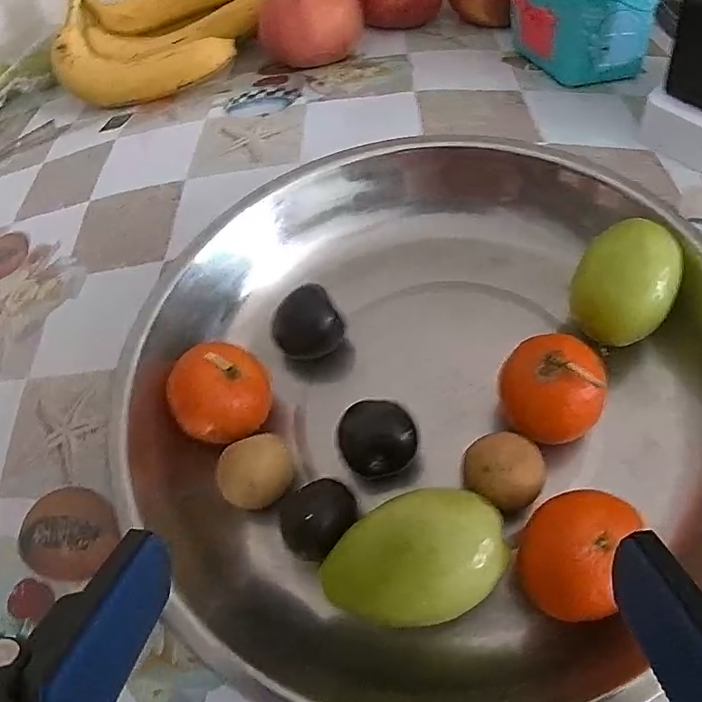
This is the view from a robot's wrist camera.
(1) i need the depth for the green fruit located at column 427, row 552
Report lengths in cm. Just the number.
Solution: 14.1
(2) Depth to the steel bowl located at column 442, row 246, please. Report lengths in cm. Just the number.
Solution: 23.7
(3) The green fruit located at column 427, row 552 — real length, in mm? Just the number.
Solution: 53
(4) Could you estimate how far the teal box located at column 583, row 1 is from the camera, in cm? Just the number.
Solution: 24.8
